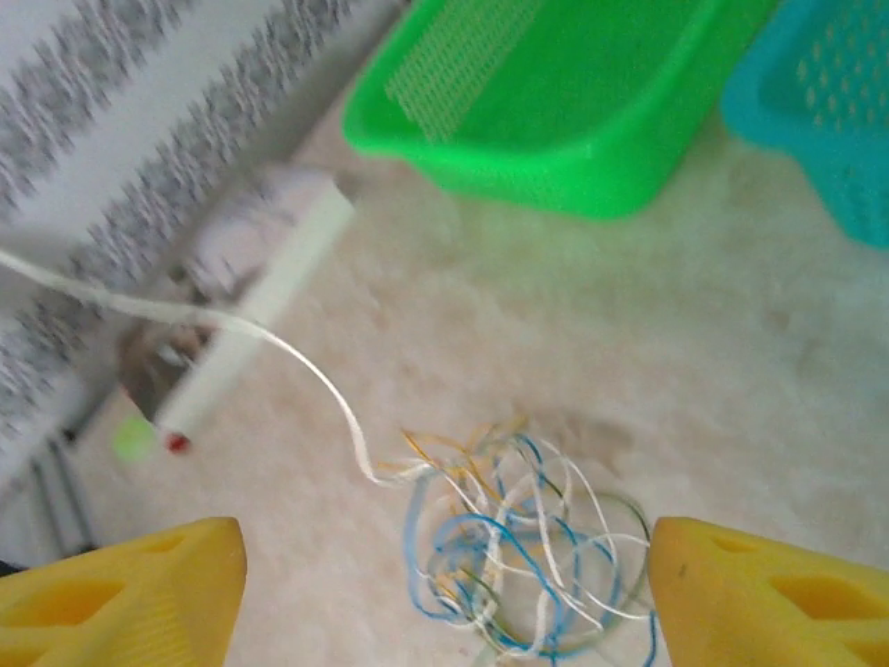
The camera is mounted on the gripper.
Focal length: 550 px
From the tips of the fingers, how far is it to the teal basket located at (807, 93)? roughly 251 mm
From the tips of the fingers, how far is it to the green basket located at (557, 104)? roughly 416 mm
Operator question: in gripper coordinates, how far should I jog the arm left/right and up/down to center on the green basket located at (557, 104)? 91 mm to the right, then 52 mm up
